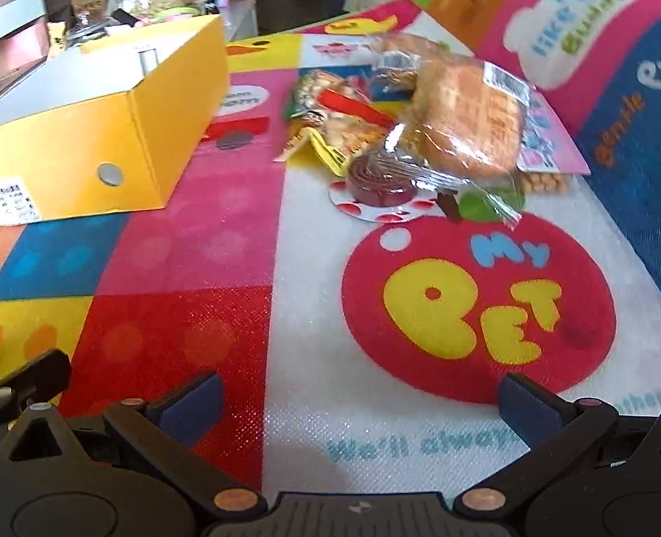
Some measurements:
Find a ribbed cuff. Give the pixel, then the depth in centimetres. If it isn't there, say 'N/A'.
N/A
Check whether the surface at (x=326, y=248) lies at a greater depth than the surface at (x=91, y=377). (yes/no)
Yes.
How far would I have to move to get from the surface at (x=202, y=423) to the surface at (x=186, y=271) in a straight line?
Approximately 10.2 centimetres.
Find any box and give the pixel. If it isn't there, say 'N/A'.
(x=90, y=134)
